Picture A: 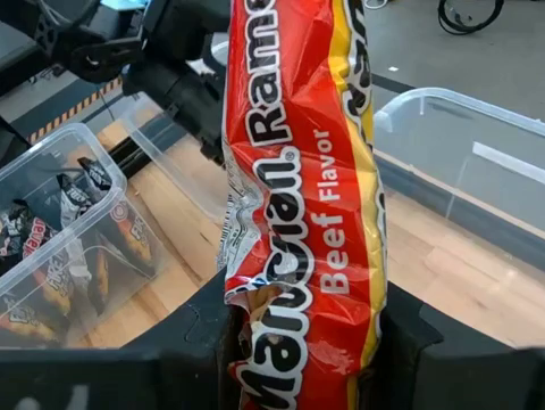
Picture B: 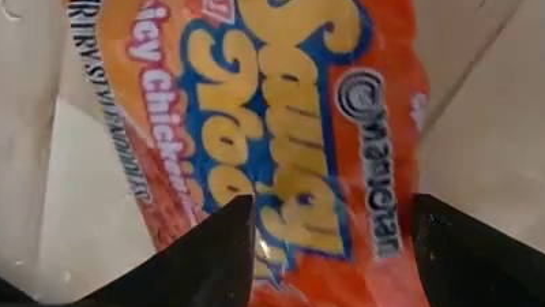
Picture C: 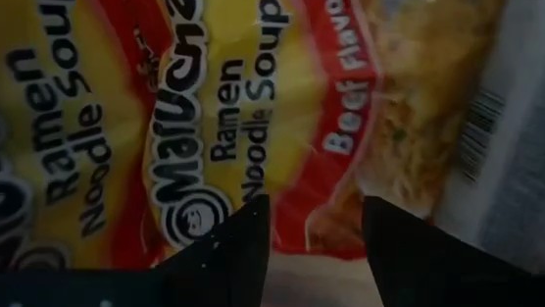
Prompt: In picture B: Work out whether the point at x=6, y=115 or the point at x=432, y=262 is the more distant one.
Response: The point at x=6, y=115.

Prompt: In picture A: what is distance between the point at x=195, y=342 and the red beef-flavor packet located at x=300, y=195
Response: ~32 mm.

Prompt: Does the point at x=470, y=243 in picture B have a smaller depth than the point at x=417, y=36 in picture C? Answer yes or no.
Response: Yes.

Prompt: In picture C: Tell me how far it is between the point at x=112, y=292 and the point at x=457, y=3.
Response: ~136 mm.

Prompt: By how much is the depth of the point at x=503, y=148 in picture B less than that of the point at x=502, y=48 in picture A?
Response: 1652 mm.

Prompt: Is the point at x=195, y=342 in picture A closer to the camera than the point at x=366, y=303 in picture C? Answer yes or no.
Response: Yes.

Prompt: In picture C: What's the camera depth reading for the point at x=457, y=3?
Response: ~113 mm.

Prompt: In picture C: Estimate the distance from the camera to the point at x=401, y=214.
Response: ~83 mm.

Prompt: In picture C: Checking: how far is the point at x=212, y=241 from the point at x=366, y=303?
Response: ~152 mm.

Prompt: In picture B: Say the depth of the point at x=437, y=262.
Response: ~89 mm.

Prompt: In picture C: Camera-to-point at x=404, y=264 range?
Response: ~73 mm.

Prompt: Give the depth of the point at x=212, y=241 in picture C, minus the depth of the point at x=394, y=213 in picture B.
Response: -38 mm.

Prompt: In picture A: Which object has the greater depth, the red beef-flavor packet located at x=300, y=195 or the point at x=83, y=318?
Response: The point at x=83, y=318.

